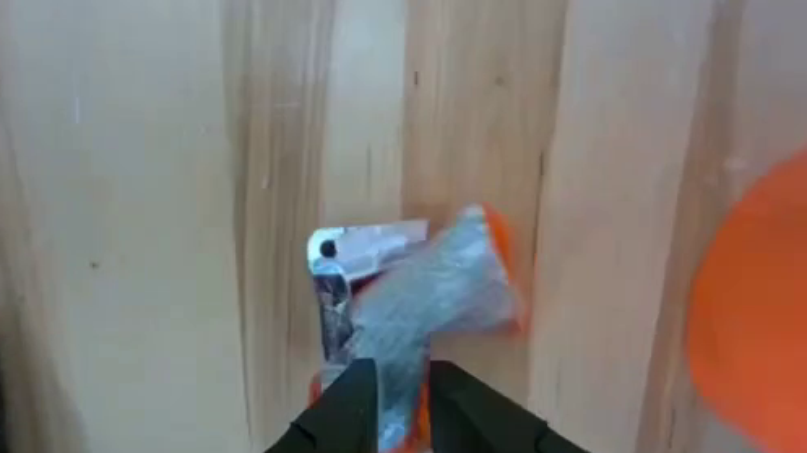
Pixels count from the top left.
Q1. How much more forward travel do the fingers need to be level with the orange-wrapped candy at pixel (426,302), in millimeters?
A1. 15 millimeters

